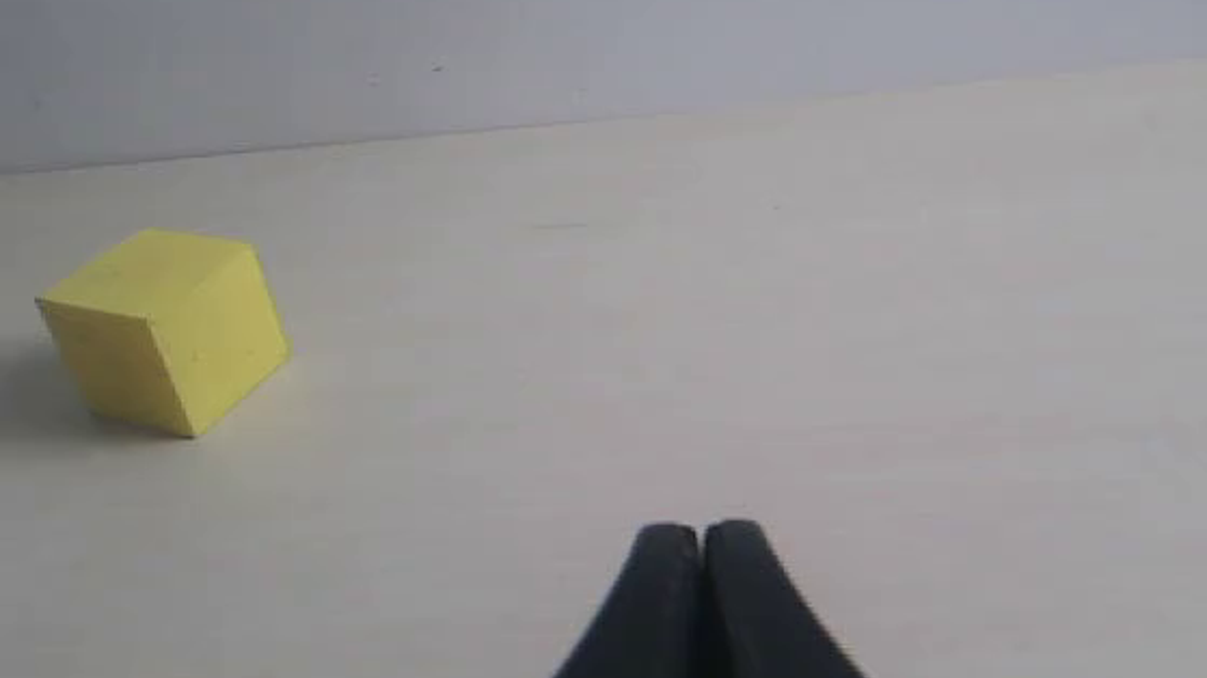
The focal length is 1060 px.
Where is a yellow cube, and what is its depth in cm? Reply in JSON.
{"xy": [165, 327], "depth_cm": 41.6}
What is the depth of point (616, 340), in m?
0.482
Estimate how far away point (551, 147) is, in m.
0.665
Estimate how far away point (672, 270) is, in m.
0.529
